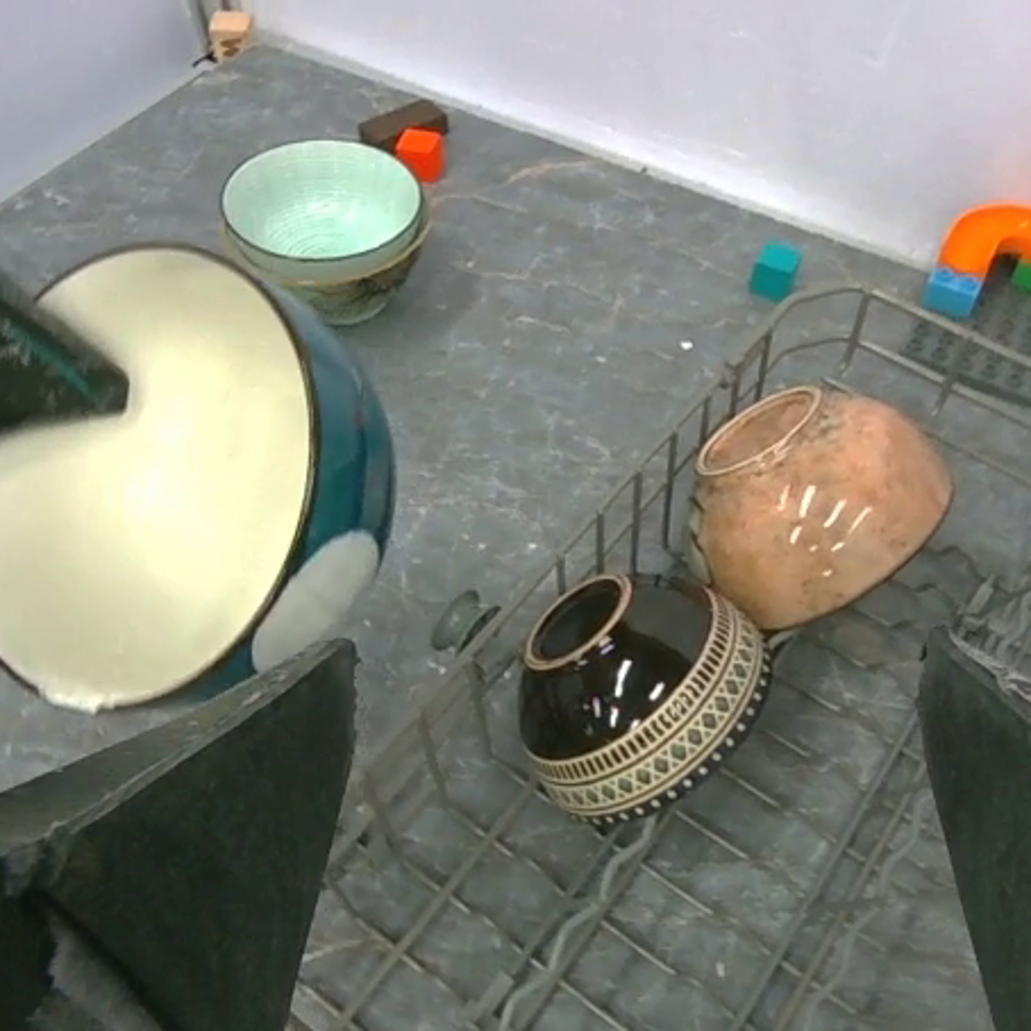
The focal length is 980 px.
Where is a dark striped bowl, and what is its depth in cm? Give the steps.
Position in the image: (643, 693)
Edge pixels: (537, 780), (722, 596)
Size in pixels = √((722 − 537)² + (780 − 596)²) = 261 px
Physical size ≈ 10.3 cm
Distance from the camera = focal length × physical size ÷ size in pixels = 980 × 10.3 ÷ 261 = 38.7 cm
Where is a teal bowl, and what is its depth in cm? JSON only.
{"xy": [153, 512], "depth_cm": 26.1}
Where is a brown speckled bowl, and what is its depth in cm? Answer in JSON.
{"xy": [823, 507], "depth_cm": 40.3}
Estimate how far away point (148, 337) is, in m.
0.257
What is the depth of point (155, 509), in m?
0.261
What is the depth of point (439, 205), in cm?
68.3
